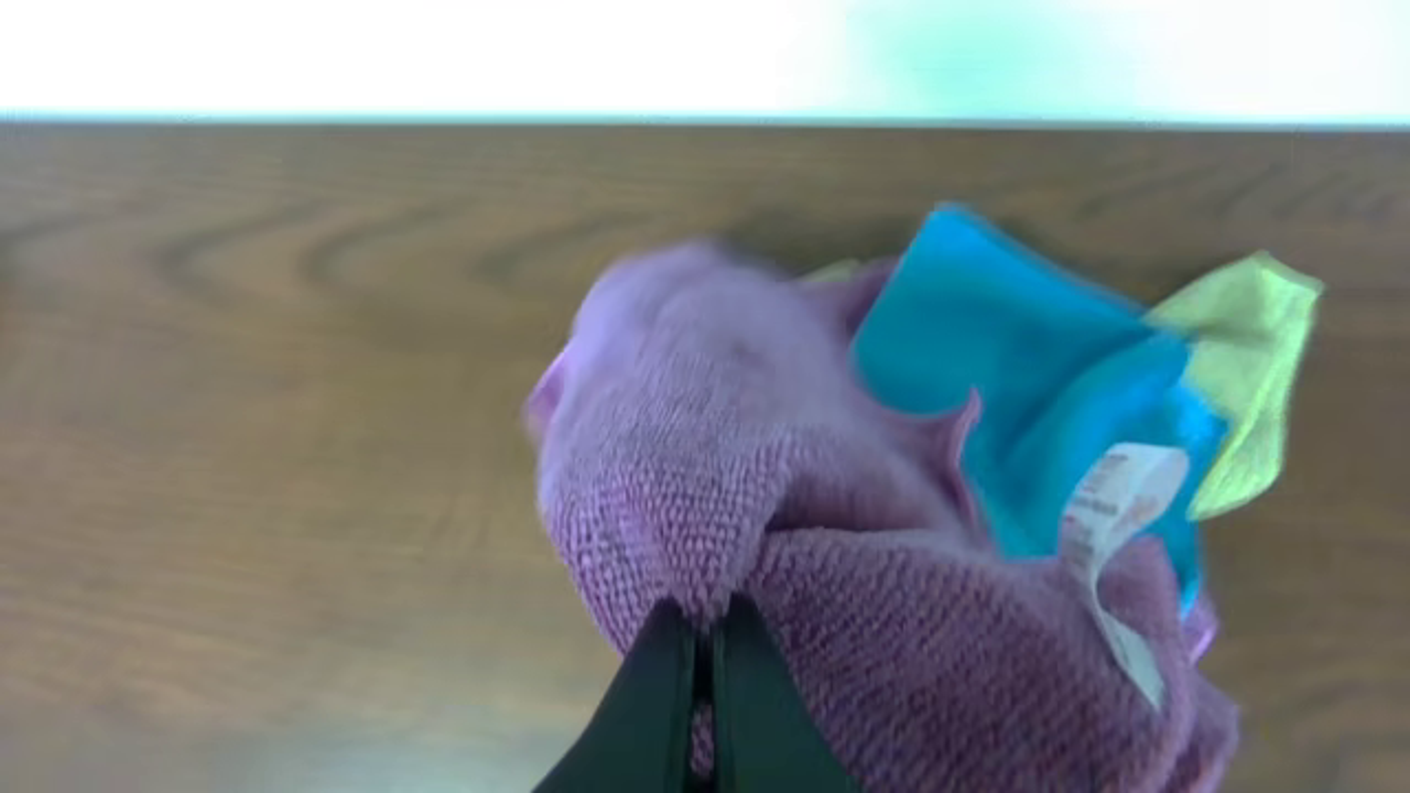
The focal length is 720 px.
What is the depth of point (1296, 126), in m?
0.41
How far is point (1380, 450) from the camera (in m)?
0.35
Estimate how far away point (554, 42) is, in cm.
40.9
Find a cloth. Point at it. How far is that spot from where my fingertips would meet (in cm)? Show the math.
Where the fingertips would meet: pixel (697, 656), depth ~ 9.5 cm
Cloth: pixel (1245, 309), depth ~ 35.9 cm
Forward = object depth - fingertip depth = 35.9 - 9.5 = 26.4 cm
Right of the fingertips ~ 27.8 cm
Down from the fingertips ~ -7.8 cm
Total distance = sqrt(forward**2 + right**2 + down**2) = sqrt(26.4**2 + 27.8**2 + (-7.8)**2) = 39.1 cm
